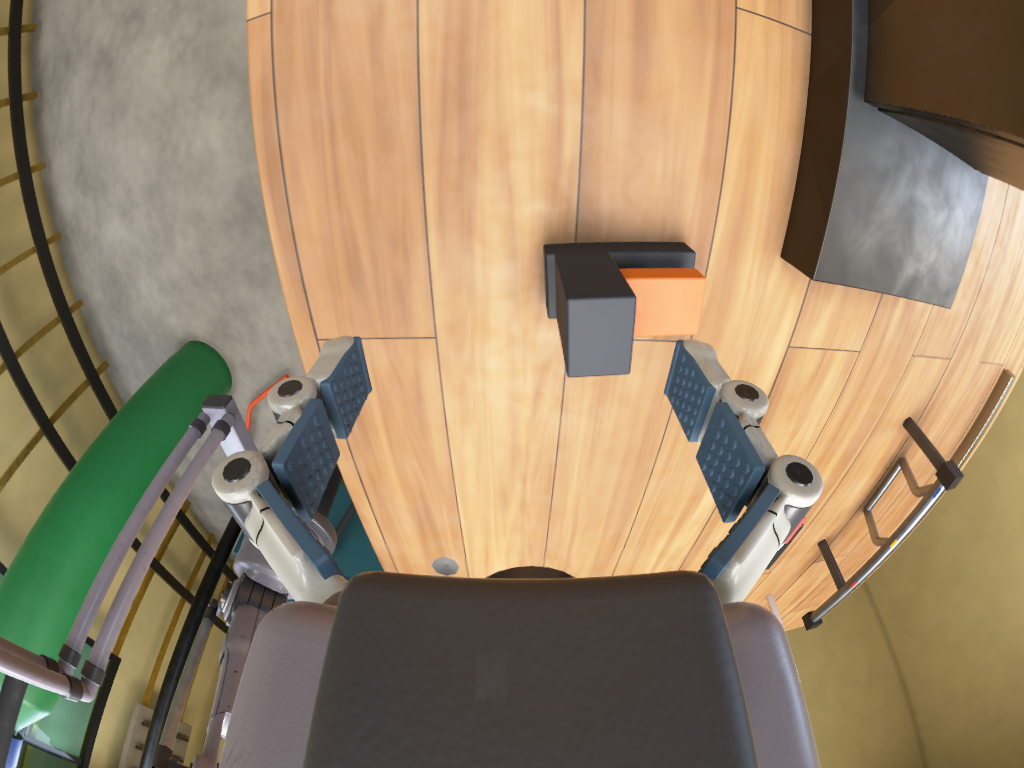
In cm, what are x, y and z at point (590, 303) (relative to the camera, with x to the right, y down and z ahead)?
(4.9, -5.0, 25.1)

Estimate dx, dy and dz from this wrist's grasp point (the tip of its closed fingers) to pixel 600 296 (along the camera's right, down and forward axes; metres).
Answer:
(0.052, -0.047, 0.111)

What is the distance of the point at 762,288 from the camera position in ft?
1.192

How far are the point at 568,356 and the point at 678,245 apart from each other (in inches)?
6.29

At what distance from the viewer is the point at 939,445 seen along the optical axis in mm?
518

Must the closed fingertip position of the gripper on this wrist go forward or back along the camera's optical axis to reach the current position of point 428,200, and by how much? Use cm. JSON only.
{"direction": "forward", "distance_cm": 18.5}

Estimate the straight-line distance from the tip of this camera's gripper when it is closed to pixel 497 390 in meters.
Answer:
0.302

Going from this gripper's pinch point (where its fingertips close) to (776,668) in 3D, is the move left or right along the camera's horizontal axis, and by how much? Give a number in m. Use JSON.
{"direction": "right", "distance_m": 0.031}

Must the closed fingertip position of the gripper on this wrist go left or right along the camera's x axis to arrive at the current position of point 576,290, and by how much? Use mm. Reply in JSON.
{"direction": "right", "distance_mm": 39}

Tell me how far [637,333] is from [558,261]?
82 mm

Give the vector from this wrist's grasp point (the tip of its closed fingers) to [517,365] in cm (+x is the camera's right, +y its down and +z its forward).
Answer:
(0.3, -1.2, 28.3)

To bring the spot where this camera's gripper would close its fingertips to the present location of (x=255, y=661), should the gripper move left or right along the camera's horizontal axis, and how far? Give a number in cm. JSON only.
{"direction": "left", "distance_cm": 3.5}

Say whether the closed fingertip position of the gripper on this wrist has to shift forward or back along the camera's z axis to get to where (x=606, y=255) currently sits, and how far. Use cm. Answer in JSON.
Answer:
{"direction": "forward", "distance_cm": 17.4}

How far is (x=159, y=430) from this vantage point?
105.2 centimetres

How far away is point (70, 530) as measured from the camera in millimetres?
633

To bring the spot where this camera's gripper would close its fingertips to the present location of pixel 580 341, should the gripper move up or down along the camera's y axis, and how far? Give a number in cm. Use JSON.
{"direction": "up", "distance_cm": 2.1}

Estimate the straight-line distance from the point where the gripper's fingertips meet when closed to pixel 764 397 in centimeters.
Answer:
7.9

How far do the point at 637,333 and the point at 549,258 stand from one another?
92 millimetres

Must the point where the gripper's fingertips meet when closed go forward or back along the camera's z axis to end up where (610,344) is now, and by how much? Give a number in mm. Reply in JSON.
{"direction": "forward", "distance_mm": 129}

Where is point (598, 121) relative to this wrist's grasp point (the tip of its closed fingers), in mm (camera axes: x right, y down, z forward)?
(67, -203, 143)
